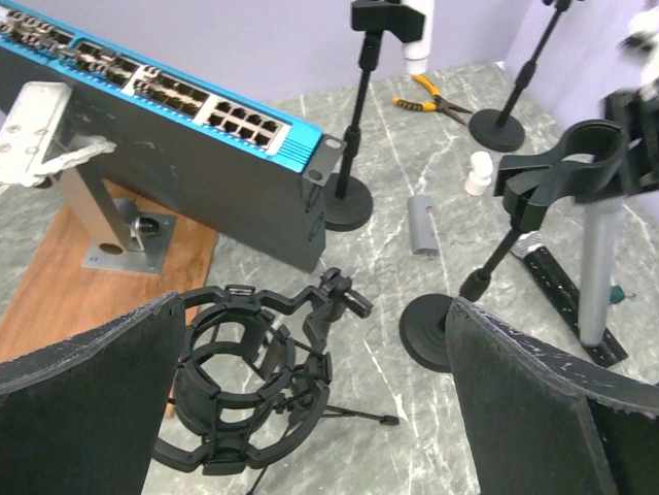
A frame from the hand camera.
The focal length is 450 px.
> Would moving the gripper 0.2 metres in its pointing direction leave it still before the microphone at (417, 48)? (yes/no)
Yes
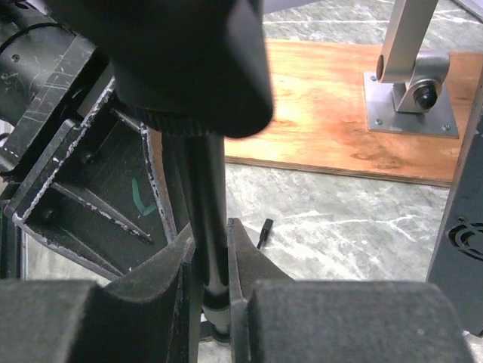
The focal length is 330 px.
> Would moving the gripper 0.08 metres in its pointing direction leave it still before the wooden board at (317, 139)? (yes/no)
Yes
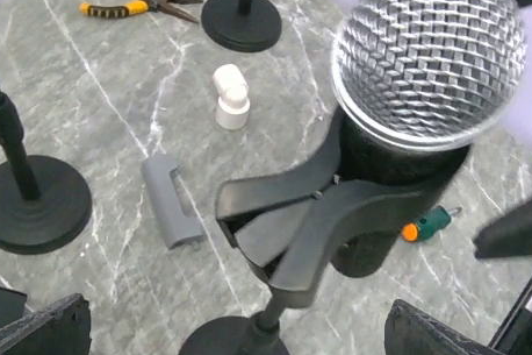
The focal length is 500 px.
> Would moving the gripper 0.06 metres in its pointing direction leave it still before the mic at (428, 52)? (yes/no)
No
